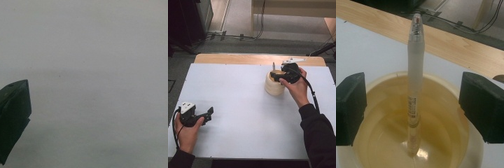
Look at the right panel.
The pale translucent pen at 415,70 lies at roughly 10.7cm from the camera.
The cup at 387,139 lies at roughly 18.3cm from the camera.
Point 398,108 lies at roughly 17.2cm from the camera.
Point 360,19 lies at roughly 36.8cm from the camera.
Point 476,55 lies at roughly 31.1cm from the camera.
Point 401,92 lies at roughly 14.8cm from the camera.
